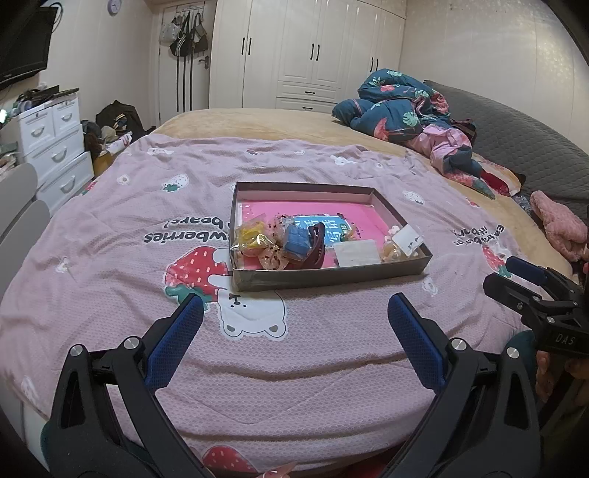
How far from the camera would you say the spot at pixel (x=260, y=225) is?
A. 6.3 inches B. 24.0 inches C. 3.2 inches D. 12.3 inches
D
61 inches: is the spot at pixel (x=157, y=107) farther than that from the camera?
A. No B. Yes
B
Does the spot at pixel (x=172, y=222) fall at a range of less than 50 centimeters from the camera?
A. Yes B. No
A
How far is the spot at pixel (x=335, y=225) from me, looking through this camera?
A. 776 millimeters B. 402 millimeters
B
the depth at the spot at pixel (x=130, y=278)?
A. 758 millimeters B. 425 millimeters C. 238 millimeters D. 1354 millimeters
C
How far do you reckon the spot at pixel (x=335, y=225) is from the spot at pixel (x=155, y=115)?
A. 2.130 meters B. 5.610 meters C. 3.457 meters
C
